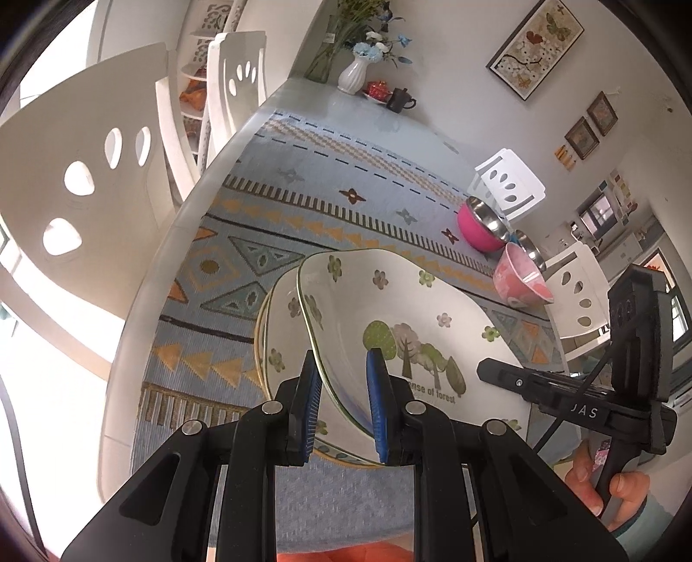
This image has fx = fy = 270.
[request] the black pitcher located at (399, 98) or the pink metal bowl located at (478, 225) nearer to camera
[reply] Closer: the pink metal bowl
